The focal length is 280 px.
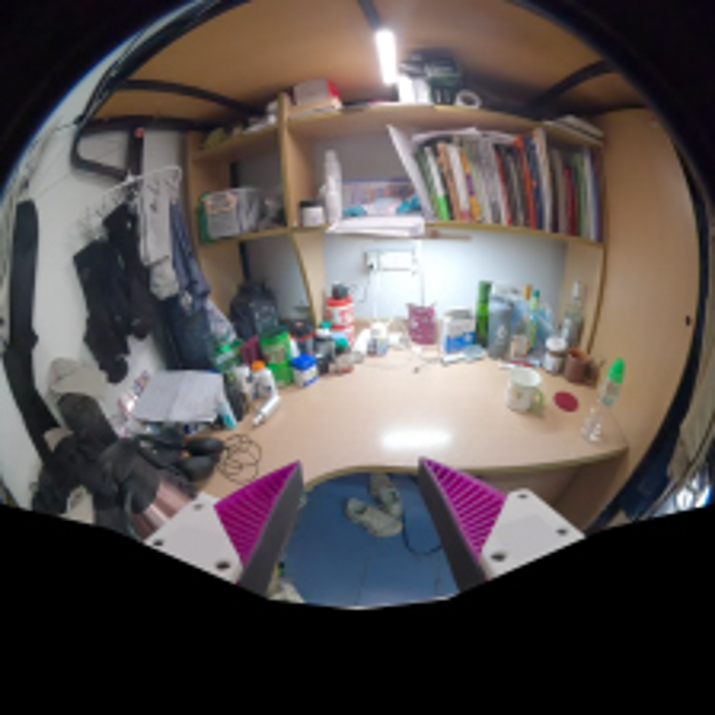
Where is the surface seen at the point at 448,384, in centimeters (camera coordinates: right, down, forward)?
(27.5, 8.6, 81.3)

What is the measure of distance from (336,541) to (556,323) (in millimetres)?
1389

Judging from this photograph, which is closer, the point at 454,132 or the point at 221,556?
the point at 221,556

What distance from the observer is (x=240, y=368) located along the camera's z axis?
0.755 m

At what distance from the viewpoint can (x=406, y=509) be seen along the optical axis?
1196 millimetres

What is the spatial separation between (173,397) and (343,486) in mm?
989

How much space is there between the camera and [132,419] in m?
0.590

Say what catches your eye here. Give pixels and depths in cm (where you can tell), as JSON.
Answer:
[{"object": "lamp strip", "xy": [387, 55]}, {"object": "shoes", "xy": [378, 512], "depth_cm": 113.7}, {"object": "desk", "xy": [400, 416], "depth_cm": 71.1}]

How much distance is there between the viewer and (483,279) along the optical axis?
3.441 ft

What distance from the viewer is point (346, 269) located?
1129 mm

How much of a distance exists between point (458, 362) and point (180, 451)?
0.897 metres

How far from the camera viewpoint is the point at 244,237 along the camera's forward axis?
2.523 feet

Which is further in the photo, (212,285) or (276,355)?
(212,285)

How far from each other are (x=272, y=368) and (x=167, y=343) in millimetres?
401

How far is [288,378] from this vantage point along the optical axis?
2.815 feet

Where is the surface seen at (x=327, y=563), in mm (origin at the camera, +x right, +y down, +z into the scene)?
(-132, 900, 958)

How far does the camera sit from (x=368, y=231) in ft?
2.130

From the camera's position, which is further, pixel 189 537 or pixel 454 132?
pixel 454 132
